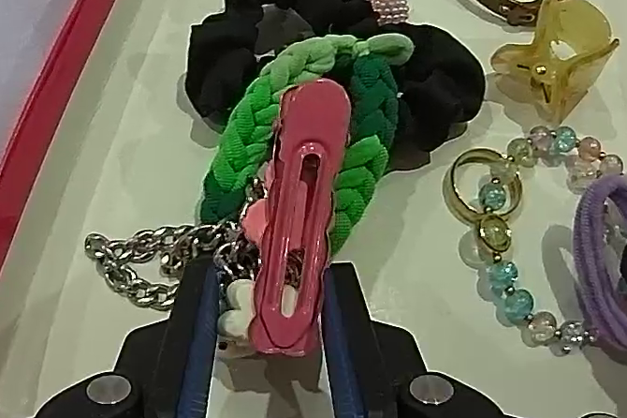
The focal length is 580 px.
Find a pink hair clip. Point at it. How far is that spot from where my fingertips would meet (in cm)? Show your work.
Where the fingertips would meet: pixel (267, 284), depth ≈ 13.1 cm
Pink hair clip: pixel (295, 210), depth ≈ 12.0 cm
Ahead = object depth - fingertip depth = 12.0 - 13.1 = -1.1 cm
Right of the fingertips ≈ 0.6 cm
Down from the fingertips ≈ -1.9 cm
Total distance = √(ahead² + right² + down²) = √((-1.1)² + 0.6² + (-1.9)²) = 2.3 cm
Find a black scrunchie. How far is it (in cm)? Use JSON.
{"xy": [439, 89], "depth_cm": 15.5}
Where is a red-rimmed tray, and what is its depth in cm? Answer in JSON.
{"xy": [70, 41], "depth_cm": 15.3}
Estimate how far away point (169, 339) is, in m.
0.093
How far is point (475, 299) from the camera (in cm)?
14.4
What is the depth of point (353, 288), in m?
0.110
